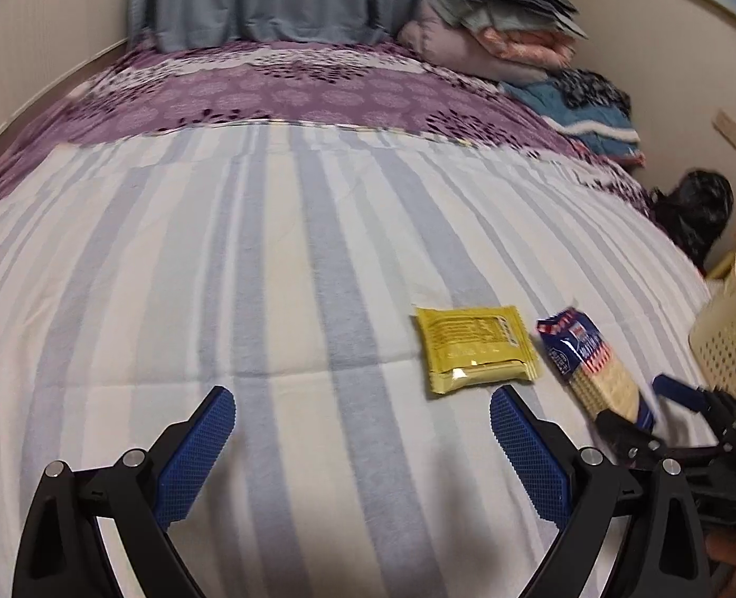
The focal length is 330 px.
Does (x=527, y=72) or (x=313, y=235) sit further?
(x=527, y=72)

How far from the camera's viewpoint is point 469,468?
0.468 feet

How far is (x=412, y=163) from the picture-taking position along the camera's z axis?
1.110ft

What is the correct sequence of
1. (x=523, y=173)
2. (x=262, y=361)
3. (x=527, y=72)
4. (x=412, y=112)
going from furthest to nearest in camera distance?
1. (x=527, y=72)
2. (x=412, y=112)
3. (x=523, y=173)
4. (x=262, y=361)

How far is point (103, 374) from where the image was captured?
0.133 metres

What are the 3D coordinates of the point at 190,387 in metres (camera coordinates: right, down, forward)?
(-0.090, 0.045, 0.143)

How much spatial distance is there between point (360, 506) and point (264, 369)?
83 mm

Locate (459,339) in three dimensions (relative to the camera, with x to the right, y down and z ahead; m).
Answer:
(0.051, 0.022, 0.174)

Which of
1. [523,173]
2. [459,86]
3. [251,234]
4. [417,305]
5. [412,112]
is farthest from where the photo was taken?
[459,86]

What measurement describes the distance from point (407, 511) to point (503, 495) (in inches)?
2.08

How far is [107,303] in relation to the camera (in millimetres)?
161

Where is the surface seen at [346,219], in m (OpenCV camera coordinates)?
(-0.017, -0.062, 0.248)

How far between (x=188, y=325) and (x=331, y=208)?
14.7 cm

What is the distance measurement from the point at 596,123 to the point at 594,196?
75.3cm

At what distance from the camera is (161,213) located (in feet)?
0.742

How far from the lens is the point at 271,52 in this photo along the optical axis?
0.816 m

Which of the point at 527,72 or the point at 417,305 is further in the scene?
the point at 527,72

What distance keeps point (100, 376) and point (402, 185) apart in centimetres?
28.9

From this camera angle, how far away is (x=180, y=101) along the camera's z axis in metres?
0.522

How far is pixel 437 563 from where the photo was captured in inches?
4.34

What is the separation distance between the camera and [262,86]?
60.3 cm

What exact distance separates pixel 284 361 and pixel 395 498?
89 millimetres

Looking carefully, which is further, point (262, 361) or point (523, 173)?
point (523, 173)
